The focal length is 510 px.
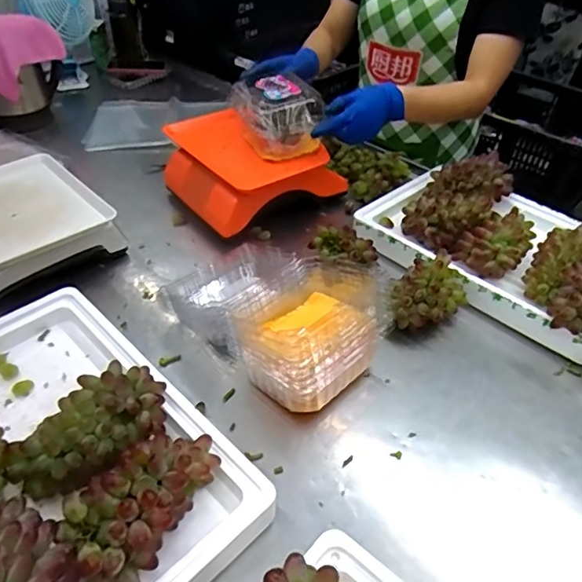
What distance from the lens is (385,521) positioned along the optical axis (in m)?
0.56

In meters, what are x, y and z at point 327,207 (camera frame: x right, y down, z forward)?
(0.072, -0.165, 1.019)

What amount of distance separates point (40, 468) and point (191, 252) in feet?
1.55

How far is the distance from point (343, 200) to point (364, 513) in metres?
0.62

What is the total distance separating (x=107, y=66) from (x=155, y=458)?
121.1cm

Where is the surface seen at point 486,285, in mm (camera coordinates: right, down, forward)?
(298, -8, 784)

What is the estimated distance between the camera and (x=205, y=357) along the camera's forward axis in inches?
28.50

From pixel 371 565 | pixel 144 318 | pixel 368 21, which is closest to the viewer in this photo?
pixel 371 565

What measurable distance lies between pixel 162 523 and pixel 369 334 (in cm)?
31.5

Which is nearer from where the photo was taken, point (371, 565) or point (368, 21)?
point (371, 565)

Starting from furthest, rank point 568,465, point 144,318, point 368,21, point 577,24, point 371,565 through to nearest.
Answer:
point 577,24 → point 368,21 → point 144,318 → point 568,465 → point 371,565

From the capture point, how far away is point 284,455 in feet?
2.03

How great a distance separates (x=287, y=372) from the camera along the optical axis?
0.58 m

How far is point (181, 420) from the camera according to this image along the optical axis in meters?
0.58

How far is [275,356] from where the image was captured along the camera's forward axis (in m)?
0.60

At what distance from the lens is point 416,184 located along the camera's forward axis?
3.239 ft

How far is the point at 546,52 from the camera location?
202.8 centimetres

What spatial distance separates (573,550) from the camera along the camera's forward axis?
54.3cm

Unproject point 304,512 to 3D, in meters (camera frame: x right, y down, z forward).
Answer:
(0.015, 0.242, 0.564)

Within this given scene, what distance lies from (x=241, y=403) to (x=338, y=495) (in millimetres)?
171

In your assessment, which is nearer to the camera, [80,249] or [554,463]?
[554,463]

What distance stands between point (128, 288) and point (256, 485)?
0.43 m
